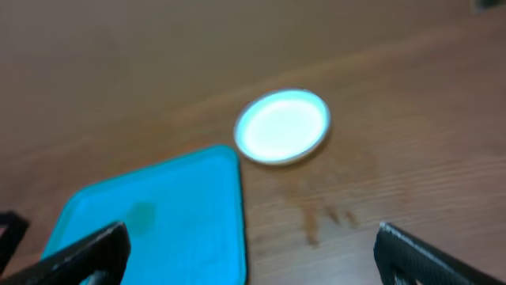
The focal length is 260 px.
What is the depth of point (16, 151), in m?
0.86
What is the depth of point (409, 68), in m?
0.54
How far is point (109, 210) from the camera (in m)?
0.54
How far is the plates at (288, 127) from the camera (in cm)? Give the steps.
True size ≈ 19.1 cm
Opposite edges: (234, 127), (329, 127)
Size in pixels = 329 - 234 = 95 px
Distance = focal length · true size / size in pixels = 260 · 19.1 / 95 = 52.3 cm
